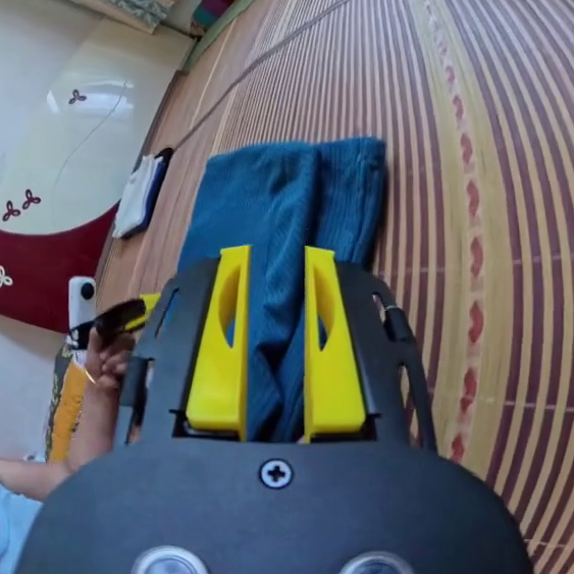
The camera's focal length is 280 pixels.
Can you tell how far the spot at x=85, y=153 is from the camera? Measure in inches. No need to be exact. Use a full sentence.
From where the picture was taken, the spot at x=85, y=153 is about 43 in away.
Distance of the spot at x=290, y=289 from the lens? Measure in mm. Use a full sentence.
The spot at x=290, y=289 is at a depth of 246 mm.
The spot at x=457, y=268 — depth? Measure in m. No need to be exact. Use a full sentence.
The spot at x=457, y=268 sits 0.17 m from the camera.
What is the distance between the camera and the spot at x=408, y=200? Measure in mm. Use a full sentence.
The depth of the spot at x=408, y=200 is 206 mm.
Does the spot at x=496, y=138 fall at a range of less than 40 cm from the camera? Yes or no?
Yes.
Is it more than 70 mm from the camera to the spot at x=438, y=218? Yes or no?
Yes.
